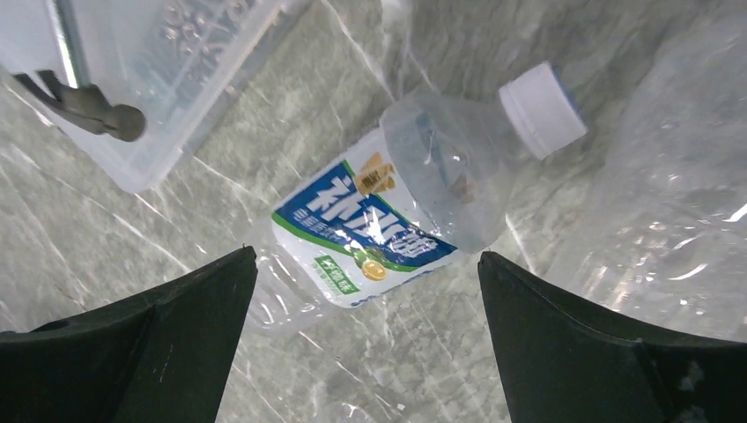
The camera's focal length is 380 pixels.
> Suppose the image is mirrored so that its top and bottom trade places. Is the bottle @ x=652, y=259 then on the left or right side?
right
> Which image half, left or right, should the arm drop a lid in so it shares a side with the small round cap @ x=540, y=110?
right
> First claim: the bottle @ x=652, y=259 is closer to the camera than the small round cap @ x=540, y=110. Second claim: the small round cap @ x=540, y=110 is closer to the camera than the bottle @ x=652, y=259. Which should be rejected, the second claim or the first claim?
the first claim
